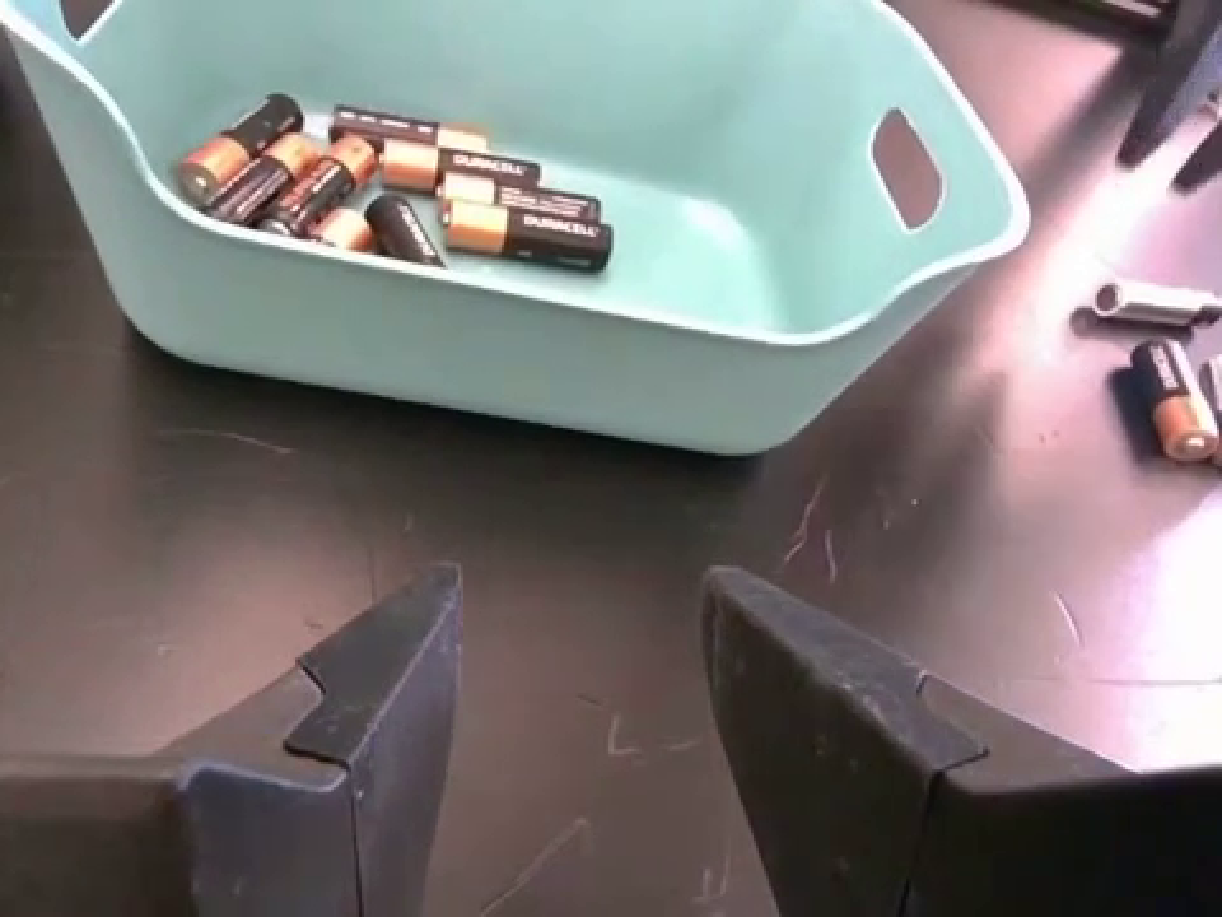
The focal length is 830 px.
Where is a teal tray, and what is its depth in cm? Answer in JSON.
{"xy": [711, 281], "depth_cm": 28.0}
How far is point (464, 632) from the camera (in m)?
0.192
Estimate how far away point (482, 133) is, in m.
0.293
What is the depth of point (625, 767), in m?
0.178
